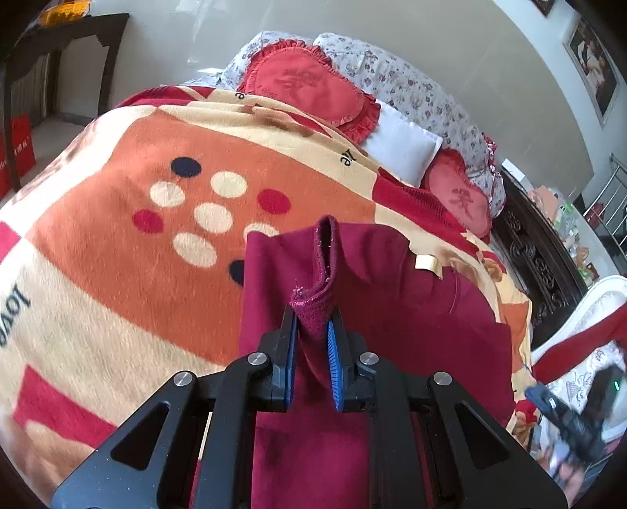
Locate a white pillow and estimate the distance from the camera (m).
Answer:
[399, 145], 0.666 m

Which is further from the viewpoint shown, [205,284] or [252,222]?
[252,222]

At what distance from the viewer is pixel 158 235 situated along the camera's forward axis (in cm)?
18.0

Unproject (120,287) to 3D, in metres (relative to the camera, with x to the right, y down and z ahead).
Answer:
(-0.145, 0.024, 0.142)

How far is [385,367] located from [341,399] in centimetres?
1.9

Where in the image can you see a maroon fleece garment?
(411,313)

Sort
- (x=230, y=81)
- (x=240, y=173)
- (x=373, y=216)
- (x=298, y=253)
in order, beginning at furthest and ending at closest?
(x=230, y=81), (x=373, y=216), (x=240, y=173), (x=298, y=253)

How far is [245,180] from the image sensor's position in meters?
0.236

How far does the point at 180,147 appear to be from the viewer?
227 millimetres

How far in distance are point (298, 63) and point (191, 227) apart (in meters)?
0.677

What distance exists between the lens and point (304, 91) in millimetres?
564

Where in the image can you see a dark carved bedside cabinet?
(544, 266)

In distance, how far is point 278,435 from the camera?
5.28 inches

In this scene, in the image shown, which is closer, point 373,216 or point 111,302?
point 111,302

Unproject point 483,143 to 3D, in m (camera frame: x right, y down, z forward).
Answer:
(0.775, -0.506, 0.789)

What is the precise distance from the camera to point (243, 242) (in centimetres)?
22.0

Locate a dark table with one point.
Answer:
(68, 31)

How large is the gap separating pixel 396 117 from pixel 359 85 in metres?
0.173

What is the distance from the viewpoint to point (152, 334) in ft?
0.466

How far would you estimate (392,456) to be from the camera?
0.136ft

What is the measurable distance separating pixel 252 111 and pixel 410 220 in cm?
29.5
